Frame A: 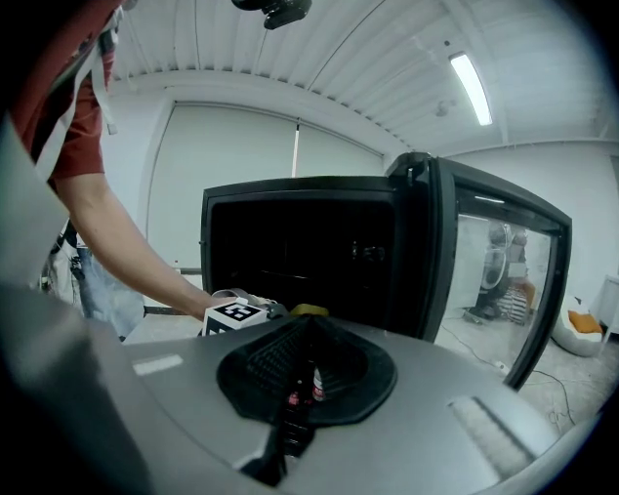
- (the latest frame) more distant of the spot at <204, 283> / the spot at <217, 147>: The spot at <217, 147>
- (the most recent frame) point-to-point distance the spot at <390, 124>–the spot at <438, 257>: 118.9 inches
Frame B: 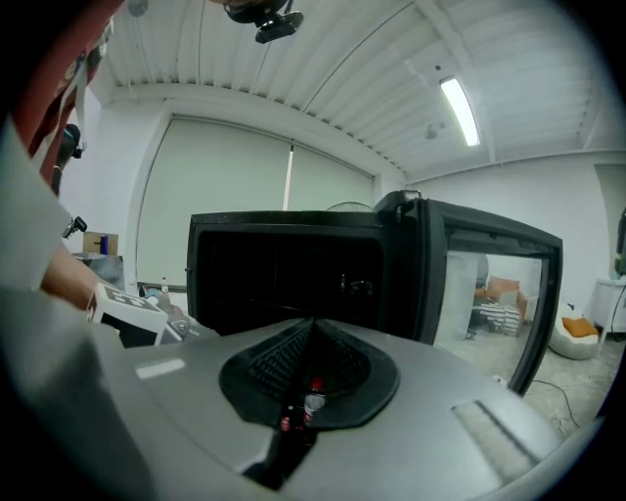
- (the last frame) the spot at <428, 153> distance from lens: 79.0 inches
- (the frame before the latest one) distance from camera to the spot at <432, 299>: 4.0 inches
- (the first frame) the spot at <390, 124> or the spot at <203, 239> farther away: The spot at <390, 124>
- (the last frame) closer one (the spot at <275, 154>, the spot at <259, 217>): The spot at <259, 217>
